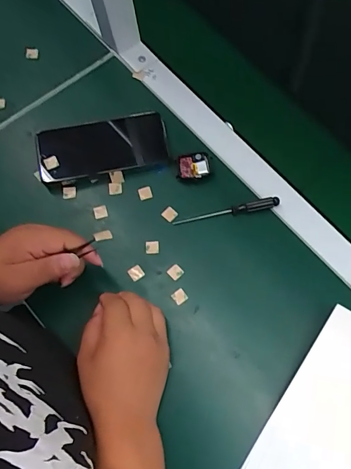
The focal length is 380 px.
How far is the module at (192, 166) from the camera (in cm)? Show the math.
Edge pixels: (177, 166), (210, 166)
Physical span parallel to the image plane ≈ 4.2 cm
Apparent span = 210 − 177 = 33 px
Depth = focal length × physical span ÷ apparent span = 380 × 4.2 ÷ 33 = 48.4 cm
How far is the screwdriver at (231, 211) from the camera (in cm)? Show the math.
Edge pixels: (172, 225), (279, 201)
Physical span parallel to the image plane ≈ 13.7 cm
Apparent span = √((279 − 172)² + (225 − 201)²) = 110 px
Depth = focal length × physical span ÷ apparent span = 380 × 13.7 ÷ 110 = 47.3 cm
